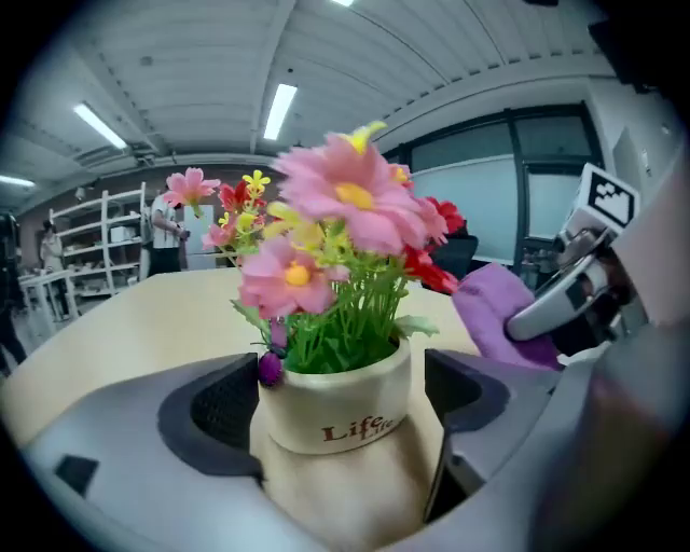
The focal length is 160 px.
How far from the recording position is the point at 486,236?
1.553m

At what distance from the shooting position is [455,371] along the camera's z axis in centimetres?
8.4

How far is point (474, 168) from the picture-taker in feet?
4.895

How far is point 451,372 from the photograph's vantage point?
3.42 inches

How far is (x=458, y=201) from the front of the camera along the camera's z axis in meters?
1.776

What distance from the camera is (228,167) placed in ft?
8.746
